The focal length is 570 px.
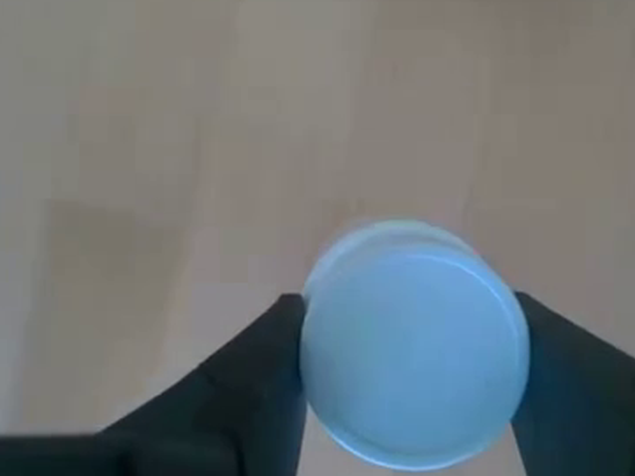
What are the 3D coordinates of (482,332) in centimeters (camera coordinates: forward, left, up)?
(8.5, -2.5, -1.4)

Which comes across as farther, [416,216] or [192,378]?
[416,216]

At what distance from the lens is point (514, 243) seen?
0.205 m

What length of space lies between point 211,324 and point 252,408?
133 mm

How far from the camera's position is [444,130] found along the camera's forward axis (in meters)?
0.198

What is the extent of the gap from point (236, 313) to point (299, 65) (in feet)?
0.284

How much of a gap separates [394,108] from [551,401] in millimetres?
136

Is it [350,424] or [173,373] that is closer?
[350,424]

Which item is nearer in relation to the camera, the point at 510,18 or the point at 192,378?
the point at 192,378

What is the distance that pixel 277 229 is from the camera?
0.196 meters

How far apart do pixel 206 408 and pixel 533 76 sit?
17.7cm

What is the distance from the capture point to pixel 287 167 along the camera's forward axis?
0.638ft

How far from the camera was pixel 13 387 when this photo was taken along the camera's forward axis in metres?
0.193

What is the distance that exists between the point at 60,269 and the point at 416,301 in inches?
5.69

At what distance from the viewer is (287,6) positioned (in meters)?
0.189

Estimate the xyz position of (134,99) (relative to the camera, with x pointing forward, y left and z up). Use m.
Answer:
(0.188, 0.059, 0.045)

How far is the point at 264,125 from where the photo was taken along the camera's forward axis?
0.193 meters

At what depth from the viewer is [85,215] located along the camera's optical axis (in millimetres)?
190

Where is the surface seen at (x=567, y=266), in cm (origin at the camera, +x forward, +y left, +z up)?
(20.7, -9.1, -1.0)

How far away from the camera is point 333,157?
0.196 metres
